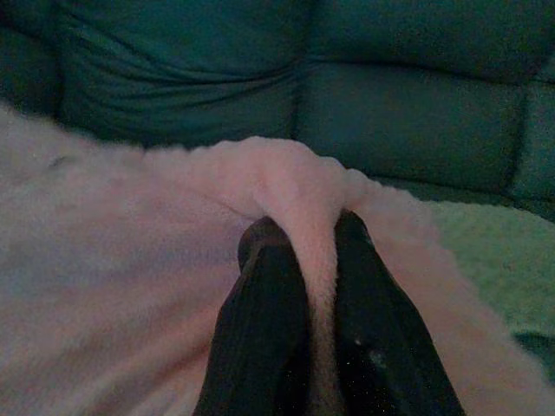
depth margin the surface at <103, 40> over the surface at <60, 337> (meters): 0.603
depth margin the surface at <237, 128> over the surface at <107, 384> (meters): 0.681
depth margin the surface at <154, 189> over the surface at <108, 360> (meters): 0.038
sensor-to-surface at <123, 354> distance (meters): 0.080
